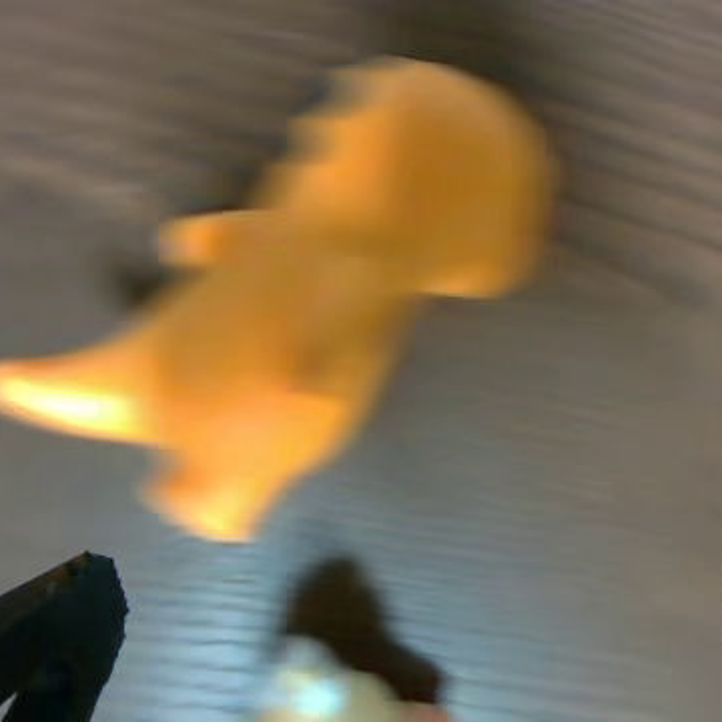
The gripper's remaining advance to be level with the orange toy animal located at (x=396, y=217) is 86 millimeters.
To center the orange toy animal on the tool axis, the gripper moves 5 millimeters left and 34 millimeters up.
